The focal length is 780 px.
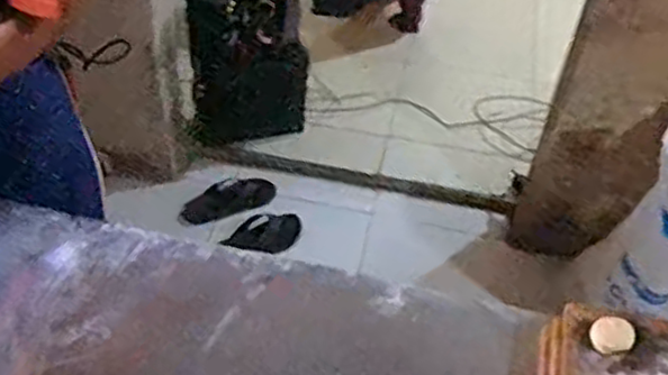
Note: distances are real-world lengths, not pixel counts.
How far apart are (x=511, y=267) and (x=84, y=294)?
4.704ft

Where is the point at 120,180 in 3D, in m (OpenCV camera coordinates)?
(-0.602, -0.020, 2.149)

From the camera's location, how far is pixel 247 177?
215.9 cm

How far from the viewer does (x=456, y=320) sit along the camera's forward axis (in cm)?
77.1

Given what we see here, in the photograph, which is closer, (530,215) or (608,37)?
(608,37)

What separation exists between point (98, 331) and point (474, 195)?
1587mm

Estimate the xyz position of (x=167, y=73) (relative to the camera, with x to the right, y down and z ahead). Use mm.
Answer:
(-464, -316, 2133)

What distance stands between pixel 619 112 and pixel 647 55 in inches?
5.23

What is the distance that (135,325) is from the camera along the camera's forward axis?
730 mm

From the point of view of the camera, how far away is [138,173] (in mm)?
2147

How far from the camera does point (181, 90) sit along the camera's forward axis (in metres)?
2.156

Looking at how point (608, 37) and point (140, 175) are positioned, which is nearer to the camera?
point (608, 37)

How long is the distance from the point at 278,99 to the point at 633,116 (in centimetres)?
89.2

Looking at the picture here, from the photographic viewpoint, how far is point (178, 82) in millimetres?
2159

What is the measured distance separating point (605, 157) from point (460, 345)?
1239 mm

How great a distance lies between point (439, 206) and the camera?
2209 millimetres

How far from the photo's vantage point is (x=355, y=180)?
2197 mm

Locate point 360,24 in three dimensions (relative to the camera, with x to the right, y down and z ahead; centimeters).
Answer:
(7.9, -54.6, 267.2)

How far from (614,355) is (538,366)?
2.43 inches

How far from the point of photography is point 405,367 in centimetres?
72.8
